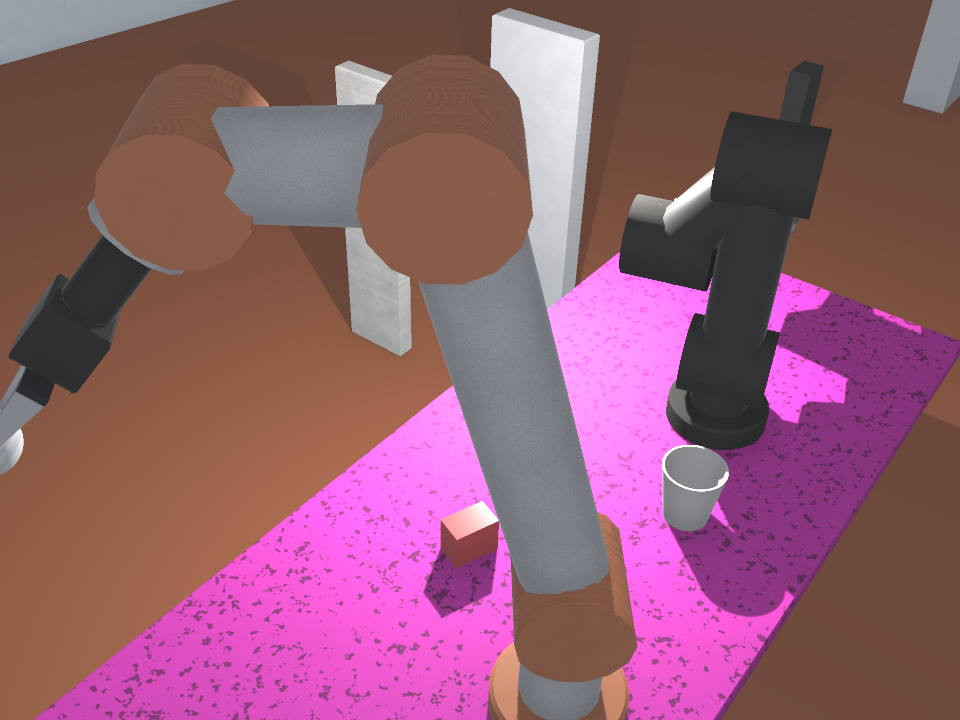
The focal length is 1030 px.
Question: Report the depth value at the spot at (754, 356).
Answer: The spot at (754, 356) sits about 51 in away.

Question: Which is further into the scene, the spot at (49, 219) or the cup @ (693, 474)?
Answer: the spot at (49, 219)

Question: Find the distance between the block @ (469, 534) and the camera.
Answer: That's 46 in.

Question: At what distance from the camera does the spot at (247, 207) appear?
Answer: Approximately 28 in.

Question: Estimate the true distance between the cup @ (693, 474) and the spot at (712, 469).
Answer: Around 1 in, point to point.

